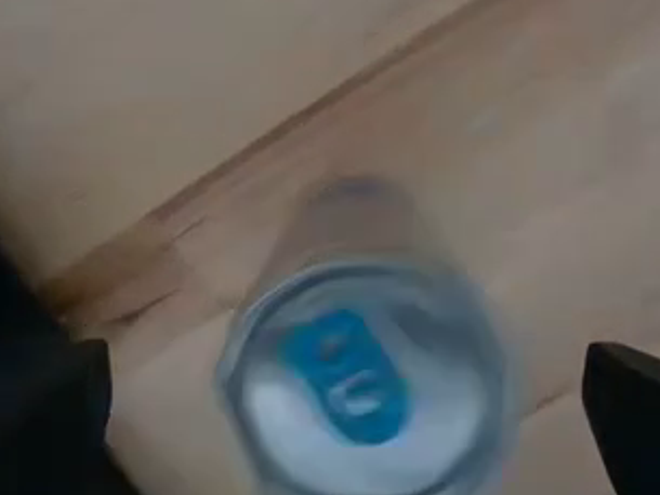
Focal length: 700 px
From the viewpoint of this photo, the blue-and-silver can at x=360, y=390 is 12 centimeters away.
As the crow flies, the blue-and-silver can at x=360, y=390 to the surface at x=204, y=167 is 15 centimeters.
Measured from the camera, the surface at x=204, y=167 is 25 centimeters away.
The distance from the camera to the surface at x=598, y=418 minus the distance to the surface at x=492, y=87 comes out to -13 centimeters.
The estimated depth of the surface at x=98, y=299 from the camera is 26 centimeters.
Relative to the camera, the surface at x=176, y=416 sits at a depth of 27 centimeters.
